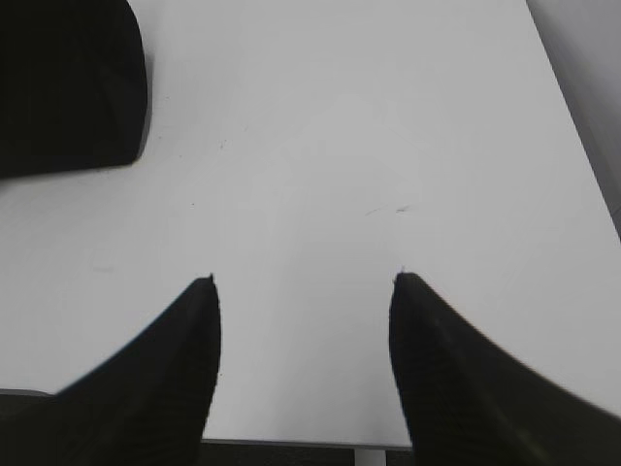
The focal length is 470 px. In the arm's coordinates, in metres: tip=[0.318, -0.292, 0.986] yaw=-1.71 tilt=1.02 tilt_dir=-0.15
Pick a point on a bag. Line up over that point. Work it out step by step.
Bag: at (68, 87)
Spot straight below the gripper: (296, 448)
Offset right in the image ≈ -0.162 m
Offset up in the image ≈ 0.221 m
Image right, in the arm's axes = (cos(yaw), sin(yaw)) = (cos(-1.71), sin(-1.71)) = (-0.139, -0.990)
Image up, in the arm's axes = (-sin(yaw), cos(yaw)) = (0.990, -0.139)
Move = offset right × image right + offset up × image up = -0.162 × (-0.139, -0.990) + 0.221 × (0.990, -0.139) = (0.241, 0.130) m
Goal = tip + move = (0.318, -0.292) + (0.241, 0.130) = (0.559, -0.162) m
Length of the move = √(0.241² + 0.130²) = 0.274 m
Already lined up (within 0.02 m)? 0.274 ≥ 0.02, so no
